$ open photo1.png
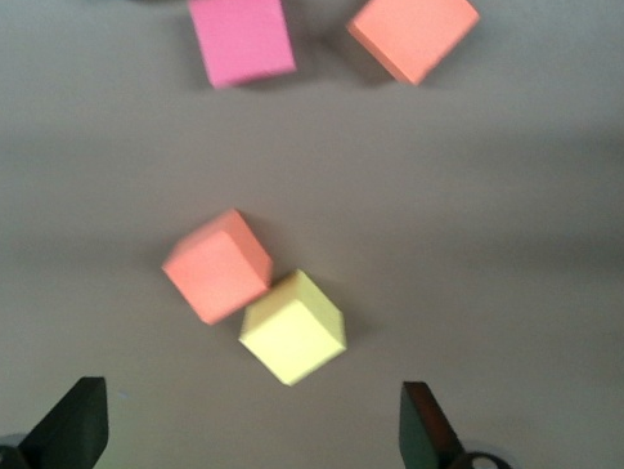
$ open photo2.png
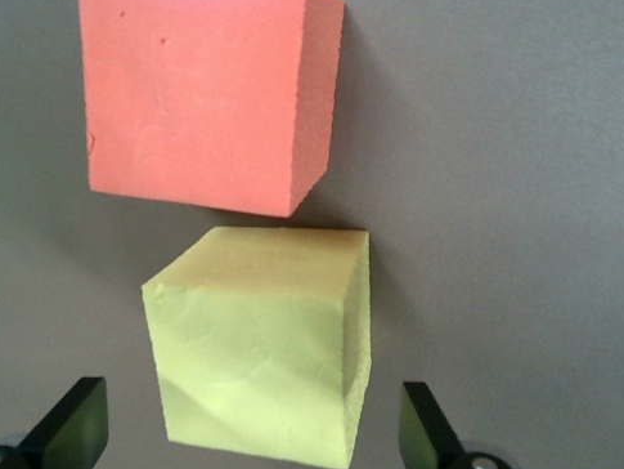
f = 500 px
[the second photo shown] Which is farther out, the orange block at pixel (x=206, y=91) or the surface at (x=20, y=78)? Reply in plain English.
The surface at (x=20, y=78) is the farther one.
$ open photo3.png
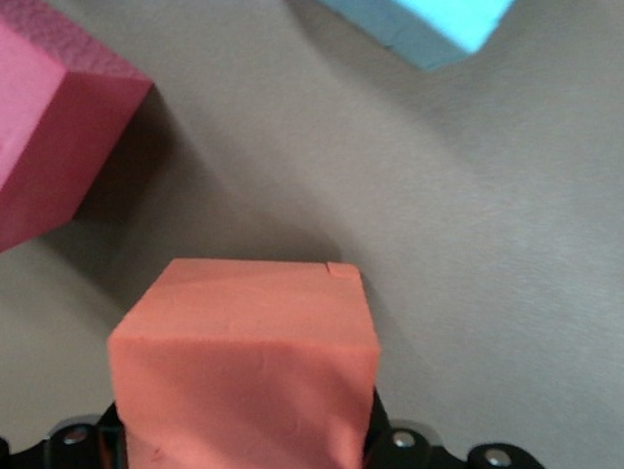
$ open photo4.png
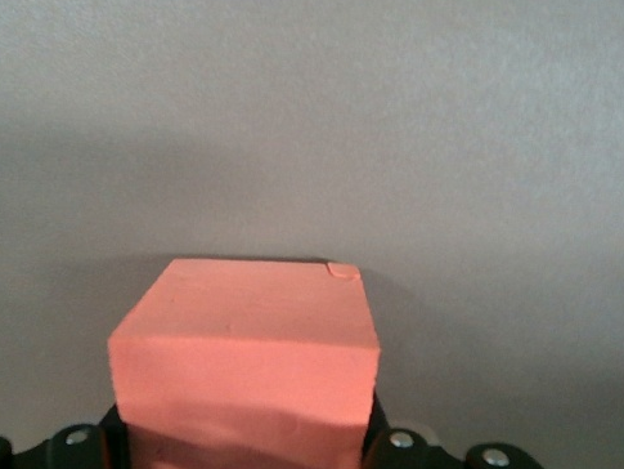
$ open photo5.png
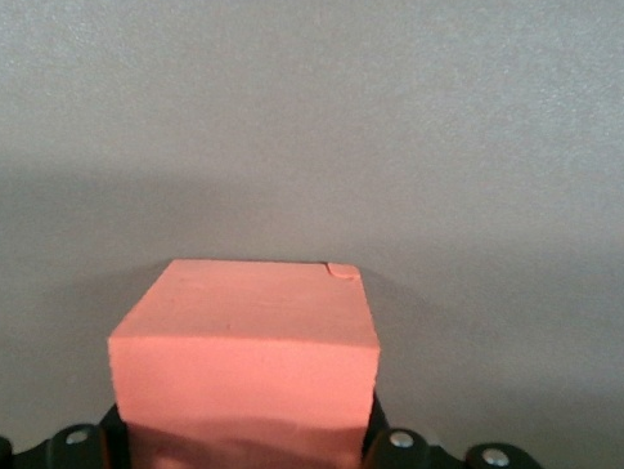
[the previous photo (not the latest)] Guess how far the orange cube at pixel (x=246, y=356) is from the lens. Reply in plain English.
4.4 inches from the camera.
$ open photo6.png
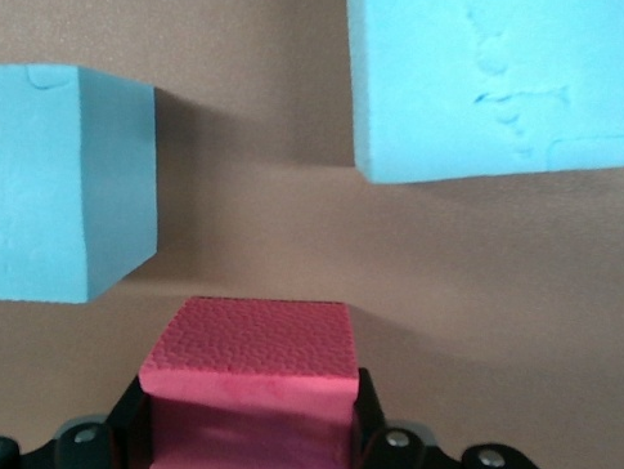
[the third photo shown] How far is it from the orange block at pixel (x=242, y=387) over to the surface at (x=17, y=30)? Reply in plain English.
About 3.7 inches, straight-line.
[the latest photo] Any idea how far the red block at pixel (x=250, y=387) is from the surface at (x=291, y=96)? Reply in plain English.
It's about 3.8 inches.
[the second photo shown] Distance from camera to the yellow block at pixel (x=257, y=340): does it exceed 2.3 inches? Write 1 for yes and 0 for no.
1
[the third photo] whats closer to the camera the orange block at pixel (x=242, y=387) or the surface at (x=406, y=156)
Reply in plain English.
The orange block at pixel (x=242, y=387) is the nearer one.
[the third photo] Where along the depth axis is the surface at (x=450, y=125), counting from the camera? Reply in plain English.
Somewhere near 6.4 inches.
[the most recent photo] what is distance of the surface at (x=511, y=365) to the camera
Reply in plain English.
Depth: 7.7 inches.
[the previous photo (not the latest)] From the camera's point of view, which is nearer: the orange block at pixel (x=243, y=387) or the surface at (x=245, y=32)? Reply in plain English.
Closer: the orange block at pixel (x=243, y=387)
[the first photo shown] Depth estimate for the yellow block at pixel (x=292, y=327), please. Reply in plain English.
16.3 inches or so.
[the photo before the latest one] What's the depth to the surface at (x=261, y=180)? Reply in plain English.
Estimated at 6.5 inches.
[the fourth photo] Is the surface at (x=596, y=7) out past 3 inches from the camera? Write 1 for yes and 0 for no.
1
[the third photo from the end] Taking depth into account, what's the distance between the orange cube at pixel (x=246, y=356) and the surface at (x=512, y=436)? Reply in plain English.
It comes to 5.2 inches.
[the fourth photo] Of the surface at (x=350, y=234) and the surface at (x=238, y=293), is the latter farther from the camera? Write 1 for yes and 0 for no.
0
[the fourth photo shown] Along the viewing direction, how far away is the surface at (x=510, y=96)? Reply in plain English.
That's 6.6 inches.
